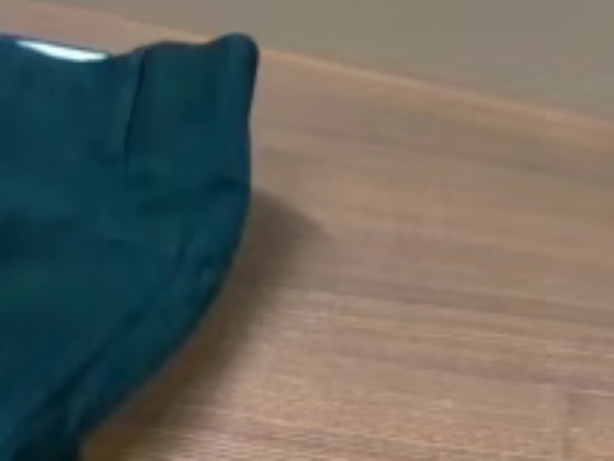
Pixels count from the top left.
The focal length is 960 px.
[INFO] true distance pixel 243,429 to pixel 205,131: 12.1 cm
[INFO] pixel 509,270 → pixel 376,158 length: 10.9 cm
[INFO] viewer distance to pixel 405,276: 43.0 cm
[INFO] more distant of pixel 193,299 / pixel 509,270: pixel 509,270
[INFO] further back: pixel 116,370 or pixel 205,131: pixel 205,131
[INFO] pixel 243,429 observed depth: 34.4 cm
[INFO] 3D distance between pixel 193,299 and pixel 405,276: 11.4 cm
[INFO] pixel 376,158 camera depth: 51.8 cm
